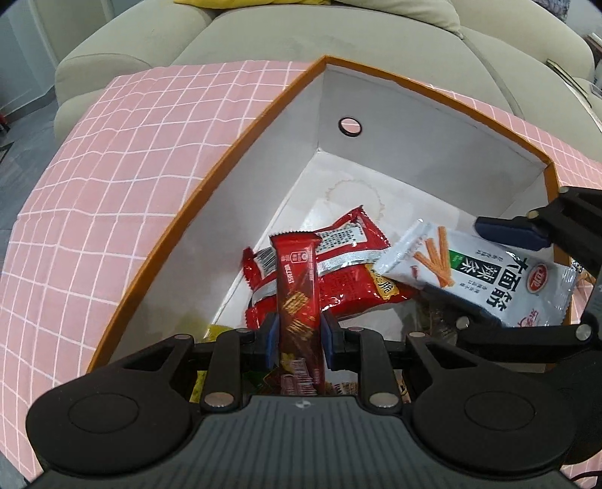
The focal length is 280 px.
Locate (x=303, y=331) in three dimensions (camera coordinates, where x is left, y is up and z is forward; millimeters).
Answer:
(0, -42, 143)

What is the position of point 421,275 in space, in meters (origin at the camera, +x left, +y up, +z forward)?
(-0.073, -0.014, 0.161)

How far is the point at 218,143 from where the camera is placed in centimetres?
28.0

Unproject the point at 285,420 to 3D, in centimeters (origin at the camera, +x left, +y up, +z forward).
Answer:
(0.4, -3.7, 5.4)

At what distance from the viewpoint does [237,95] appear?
1.060ft

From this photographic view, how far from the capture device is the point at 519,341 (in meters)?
0.082

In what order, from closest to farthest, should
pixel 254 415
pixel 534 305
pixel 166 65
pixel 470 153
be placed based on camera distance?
pixel 254 415 → pixel 534 305 → pixel 470 153 → pixel 166 65

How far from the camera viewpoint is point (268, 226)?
0.238 meters

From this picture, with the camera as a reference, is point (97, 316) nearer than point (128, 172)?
Yes

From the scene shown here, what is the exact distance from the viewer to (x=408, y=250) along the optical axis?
0.585 ft

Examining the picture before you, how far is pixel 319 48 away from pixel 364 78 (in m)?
0.305

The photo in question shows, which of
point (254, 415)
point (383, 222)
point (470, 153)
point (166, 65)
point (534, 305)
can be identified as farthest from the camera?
point (166, 65)

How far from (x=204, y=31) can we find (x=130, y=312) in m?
0.675

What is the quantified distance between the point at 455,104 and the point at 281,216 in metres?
0.174

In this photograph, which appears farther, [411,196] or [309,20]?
[309,20]

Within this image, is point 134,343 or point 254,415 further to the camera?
point 134,343

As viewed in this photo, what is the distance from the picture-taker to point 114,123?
0.306m

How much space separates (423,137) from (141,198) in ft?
0.901

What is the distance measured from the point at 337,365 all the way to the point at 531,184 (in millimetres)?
223

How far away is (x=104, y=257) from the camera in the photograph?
22.1 cm

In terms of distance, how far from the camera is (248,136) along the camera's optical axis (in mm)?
139

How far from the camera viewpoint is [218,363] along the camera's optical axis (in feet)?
0.253

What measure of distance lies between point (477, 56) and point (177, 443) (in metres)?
0.854
